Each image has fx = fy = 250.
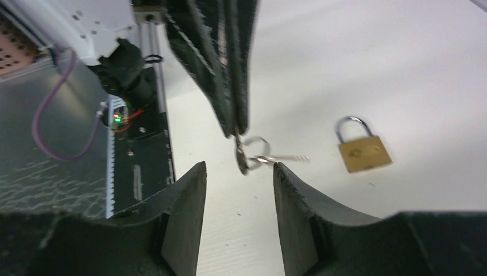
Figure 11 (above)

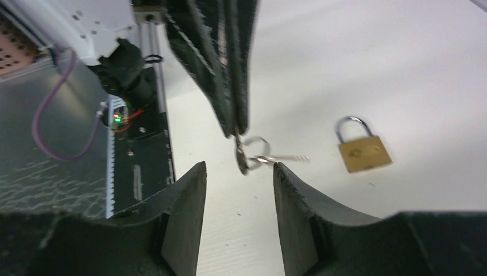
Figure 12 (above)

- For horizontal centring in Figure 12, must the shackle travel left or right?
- left
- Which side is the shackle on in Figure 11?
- right
